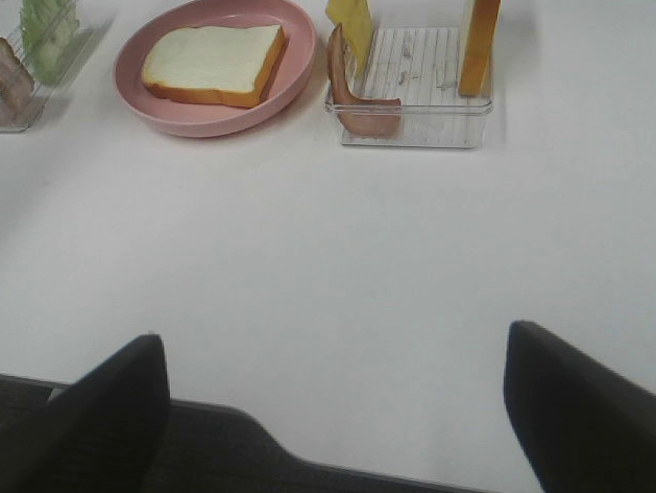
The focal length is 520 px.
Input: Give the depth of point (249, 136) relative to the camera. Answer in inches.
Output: 18.9 in
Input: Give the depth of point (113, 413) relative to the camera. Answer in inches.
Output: 3.7 in
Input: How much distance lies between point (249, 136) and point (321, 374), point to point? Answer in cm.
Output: 24.0 cm
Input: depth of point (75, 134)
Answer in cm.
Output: 51.4 cm
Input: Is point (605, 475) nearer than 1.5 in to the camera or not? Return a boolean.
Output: False
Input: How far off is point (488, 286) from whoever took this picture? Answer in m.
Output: 0.364 m
